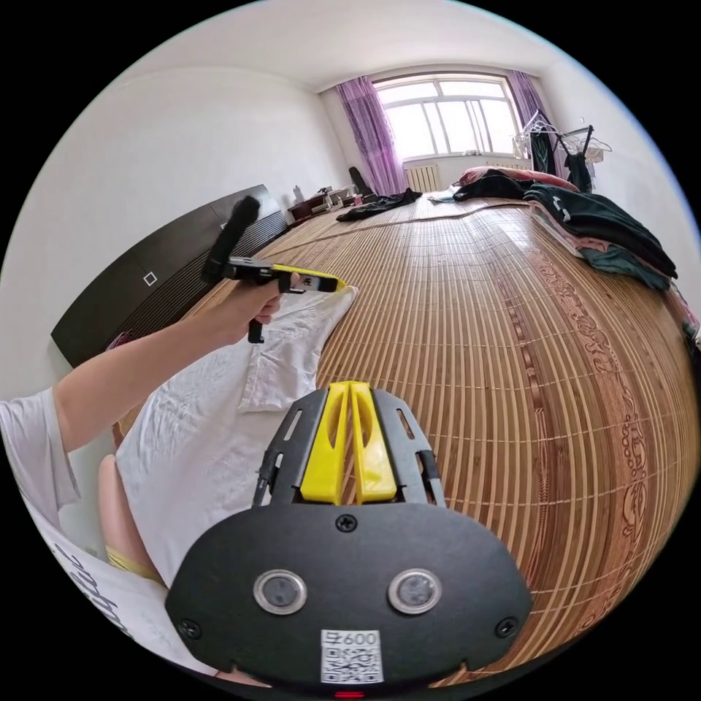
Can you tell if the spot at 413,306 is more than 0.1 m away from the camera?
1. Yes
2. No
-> 1. Yes
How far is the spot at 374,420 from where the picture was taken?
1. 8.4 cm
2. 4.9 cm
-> 1. 8.4 cm
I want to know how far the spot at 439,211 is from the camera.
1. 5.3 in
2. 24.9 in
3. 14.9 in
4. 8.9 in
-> 2. 24.9 in
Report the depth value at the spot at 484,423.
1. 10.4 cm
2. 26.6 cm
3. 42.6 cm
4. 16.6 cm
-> 4. 16.6 cm
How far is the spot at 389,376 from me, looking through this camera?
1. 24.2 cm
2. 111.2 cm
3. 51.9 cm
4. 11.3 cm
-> 1. 24.2 cm
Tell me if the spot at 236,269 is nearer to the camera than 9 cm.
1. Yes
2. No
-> 2. No
